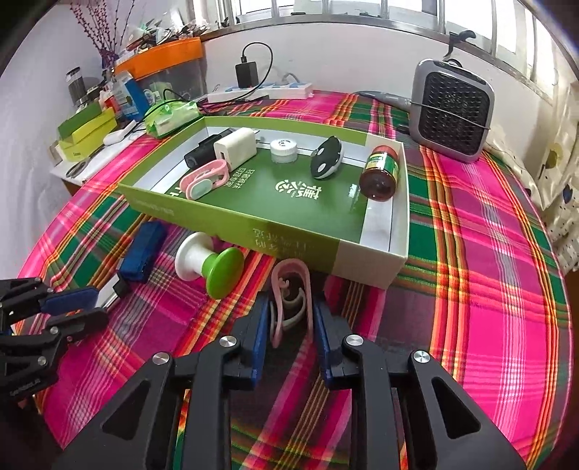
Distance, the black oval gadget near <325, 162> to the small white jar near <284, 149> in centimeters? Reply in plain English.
From the black oval gadget near <325, 162> to the small white jar near <284, 149> it is 4.5 centimetres.
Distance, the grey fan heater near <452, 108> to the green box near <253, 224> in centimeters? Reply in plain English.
From the grey fan heater near <452, 108> to the green box near <253, 224> it is 28.3 centimetres.
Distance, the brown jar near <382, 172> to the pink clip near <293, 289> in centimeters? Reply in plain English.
From the brown jar near <382, 172> to the pink clip near <293, 289> it is 11.2 centimetres.
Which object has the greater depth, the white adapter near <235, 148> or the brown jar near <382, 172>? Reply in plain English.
In this photo, of the white adapter near <235, 148> and the brown jar near <382, 172>, the more distant one is the white adapter.
